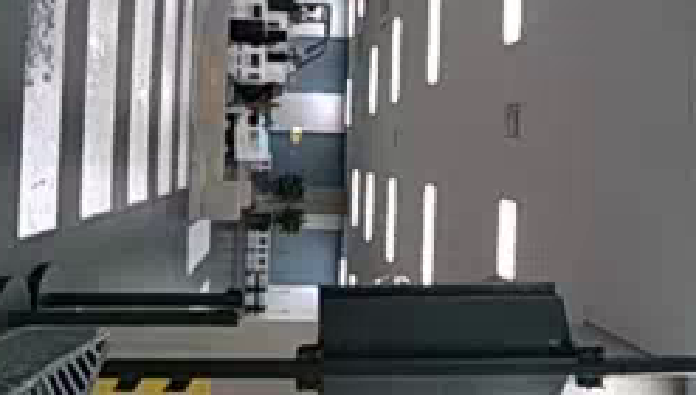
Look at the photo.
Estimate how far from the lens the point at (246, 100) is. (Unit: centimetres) 920.1 centimetres
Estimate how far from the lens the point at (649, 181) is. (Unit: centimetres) 275.8 centimetres
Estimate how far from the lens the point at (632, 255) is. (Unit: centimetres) 290.3 centimetres
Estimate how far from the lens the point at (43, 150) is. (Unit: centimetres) 255.0 centimetres
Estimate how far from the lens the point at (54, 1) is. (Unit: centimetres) 258.0 centimetres
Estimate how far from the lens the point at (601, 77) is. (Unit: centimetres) 315.1 centimetres
